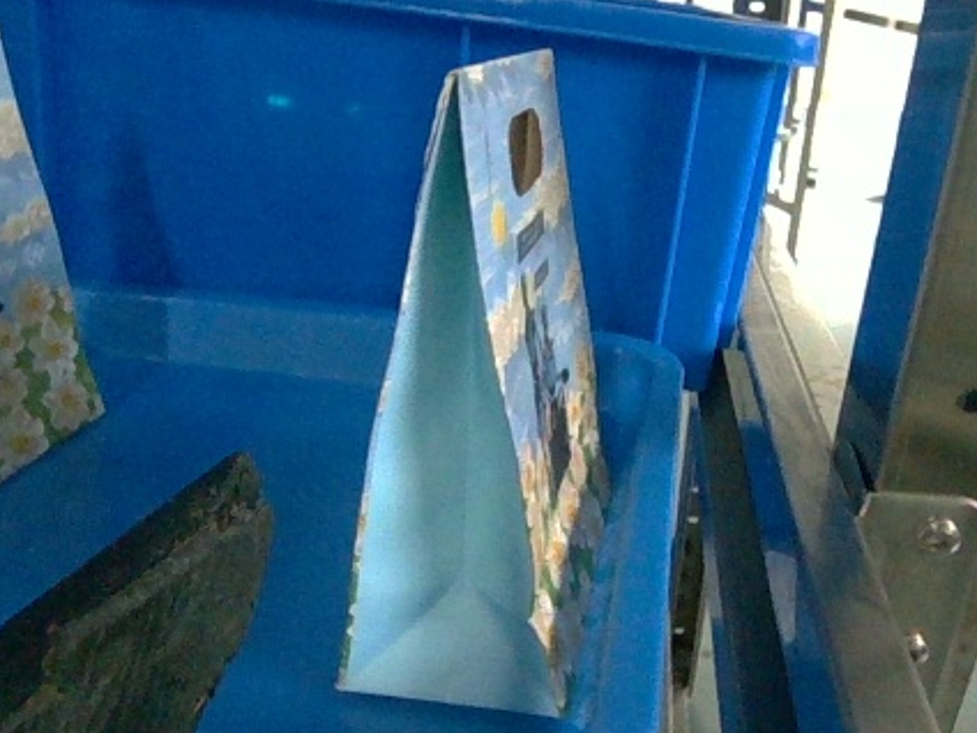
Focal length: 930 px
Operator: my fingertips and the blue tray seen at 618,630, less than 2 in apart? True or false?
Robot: false
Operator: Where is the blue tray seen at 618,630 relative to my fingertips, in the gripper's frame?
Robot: 0.1 in to the right, 4.4 in down, 2.7 in forward
